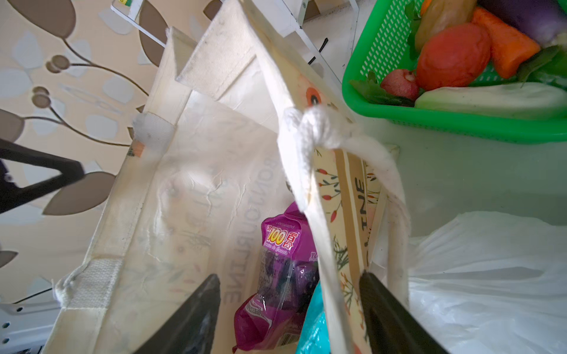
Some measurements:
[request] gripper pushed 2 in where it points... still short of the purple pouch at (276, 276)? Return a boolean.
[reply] true
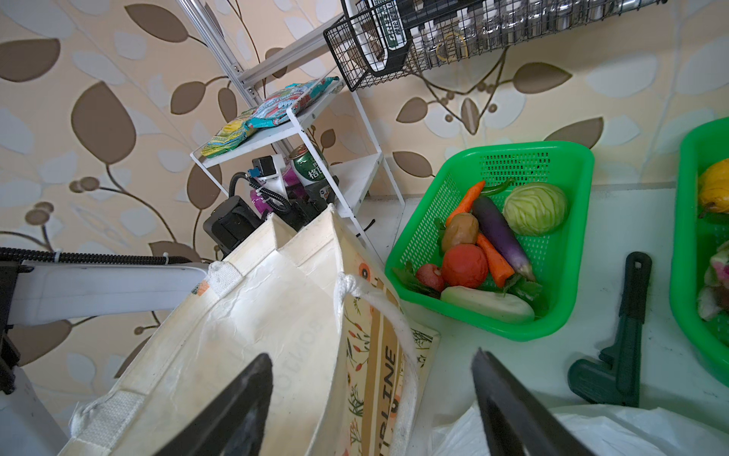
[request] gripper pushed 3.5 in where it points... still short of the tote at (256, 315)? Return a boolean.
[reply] true
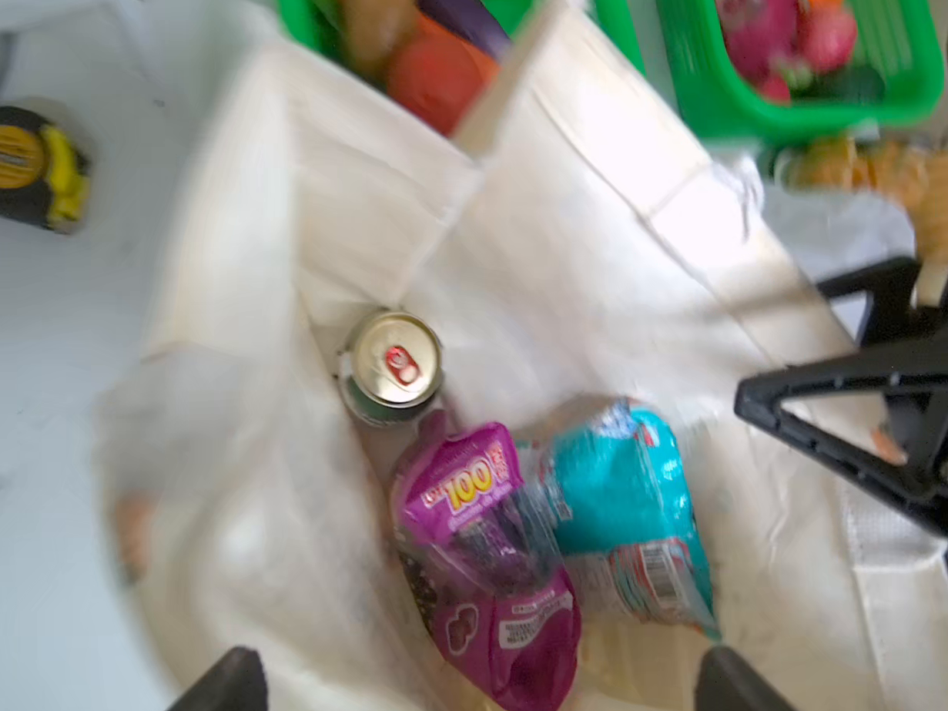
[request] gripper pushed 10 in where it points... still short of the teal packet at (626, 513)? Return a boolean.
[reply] false
